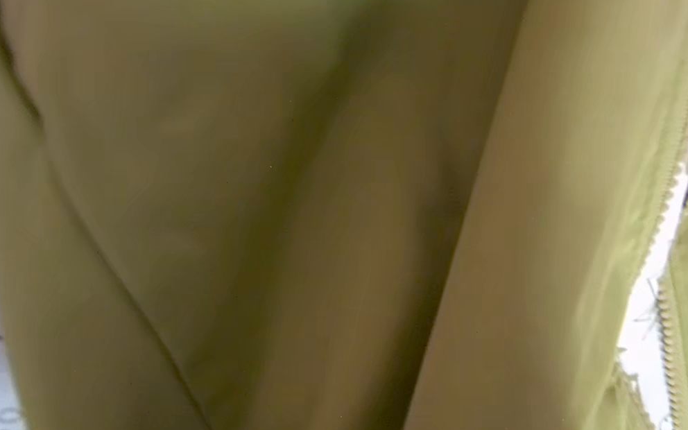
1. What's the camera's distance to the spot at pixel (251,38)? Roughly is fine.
0.11 meters from the camera.
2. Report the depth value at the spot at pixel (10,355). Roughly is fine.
It's roughly 0.12 meters from the lens.
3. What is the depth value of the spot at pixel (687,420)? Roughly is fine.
Depth: 0.15 meters.
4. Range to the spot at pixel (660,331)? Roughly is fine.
0.14 meters or so.
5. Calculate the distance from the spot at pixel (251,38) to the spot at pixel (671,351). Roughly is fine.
My estimate is 0.16 meters.
